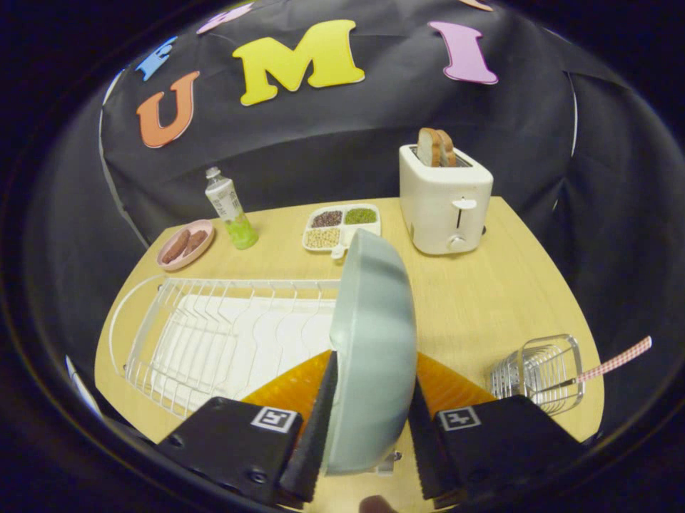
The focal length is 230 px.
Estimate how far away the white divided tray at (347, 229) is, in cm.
50.1
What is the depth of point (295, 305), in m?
0.352
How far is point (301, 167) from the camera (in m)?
0.603
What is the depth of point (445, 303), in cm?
33.4
